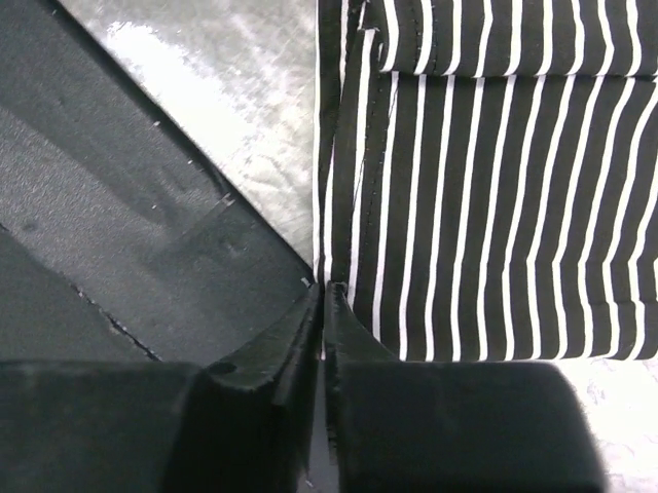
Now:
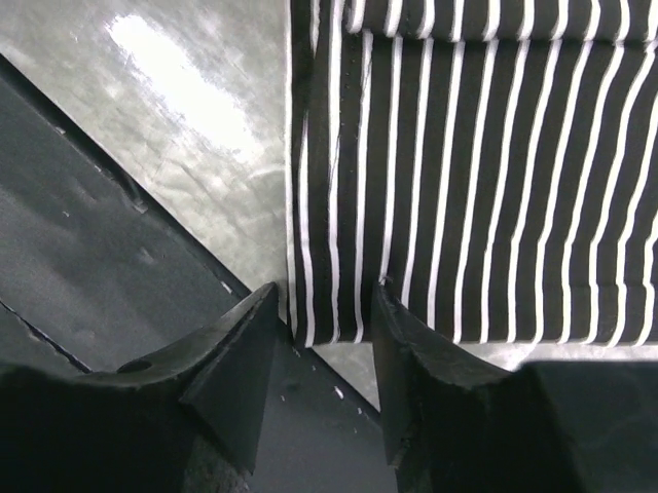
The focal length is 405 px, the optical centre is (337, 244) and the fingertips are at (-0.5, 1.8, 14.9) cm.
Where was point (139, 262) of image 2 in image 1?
[221, 255]
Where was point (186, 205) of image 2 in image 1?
[271, 199]
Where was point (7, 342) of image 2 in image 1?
[84, 334]
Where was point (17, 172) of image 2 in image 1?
[110, 163]
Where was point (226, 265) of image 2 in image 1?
[306, 260]
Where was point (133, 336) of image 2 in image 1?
[208, 330]
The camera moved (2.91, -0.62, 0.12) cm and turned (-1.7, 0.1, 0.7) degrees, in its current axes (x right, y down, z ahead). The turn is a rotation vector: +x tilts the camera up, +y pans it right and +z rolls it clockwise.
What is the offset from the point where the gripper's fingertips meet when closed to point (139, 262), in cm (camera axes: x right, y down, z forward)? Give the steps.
Same point in image 1: (221, 255)
Lens distortion: small
With the camera's turn undone = (221, 255) rotated by (1.7, -0.1, -0.7) degrees = (220, 244)
Parallax in x = 220 - 139 = 81 px
Pixels from centre = 220 - 337 = -117 px
Depth = (focal length * move right - pixels from centre * move ahead) / parallax = (405 * 2.91 - (-117) * 0.12) / 81 = (1178.55 - (-14.04)) / 81 = 1192.59 / 81 = 14.7 cm
Right of the camera = (x - centre x) * depth / focal length = (139 - 337) * 14.7 / 405 = -7.2 cm
Down from the camera = (y - centre y) * depth / focal length = (262 - 244) * 14.7 / 405 = 0.7 cm
Offset = (right, down, depth) - fingertips = (-7.2, 0.7, 14.7) - (-0.5, 1.8, 14.9) = (-6.7, -1.1, -0.2) cm
Between the fingers? no
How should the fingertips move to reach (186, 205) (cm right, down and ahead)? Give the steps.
Same point in image 1: (271, 199)
Lens distortion: small
With the camera's turn undone = (271, 199) rotated by (1.7, -0.1, -0.7) degrees = (269, 188)
Parallax in x = 269 - 186 = 83 px
Pixels from centre = 269 - 337 = -68 px
Depth = (focal length * move right - pixels from centre * move ahead) / parallax = (405 * 2.91 - (-68) * 0.12) / 83 = (1178.55 - (-8.16)) / 83 = 1186.71 / 83 = 14.3 cm
Right of the camera = (x - centre x) * depth / focal length = (186 - 337) * 14.3 / 405 = -5.3 cm
Down from the camera = (y - centre y) * depth / focal length = (205 - 244) * 14.3 / 405 = -1.4 cm
Offset = (right, down, depth) - fingertips = (-5.3, -1.4, 14.3) - (-0.5, 1.8, 14.9) = (-4.8, -3.2, -0.6) cm
Between the fingers? no
